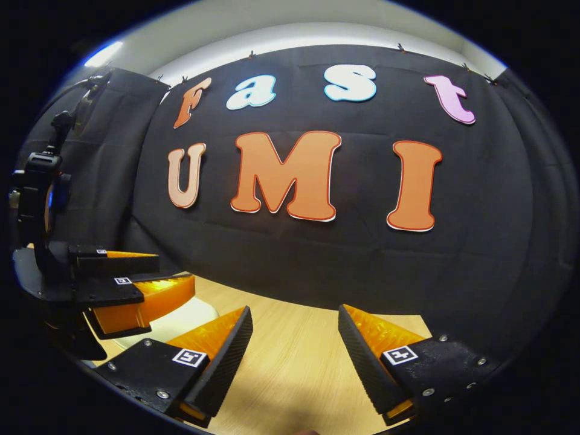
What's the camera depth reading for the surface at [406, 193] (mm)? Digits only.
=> 489
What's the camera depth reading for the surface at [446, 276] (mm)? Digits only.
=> 471
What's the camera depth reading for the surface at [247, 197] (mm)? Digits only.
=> 647
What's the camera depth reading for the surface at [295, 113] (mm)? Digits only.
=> 577
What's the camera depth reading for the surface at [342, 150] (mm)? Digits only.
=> 533
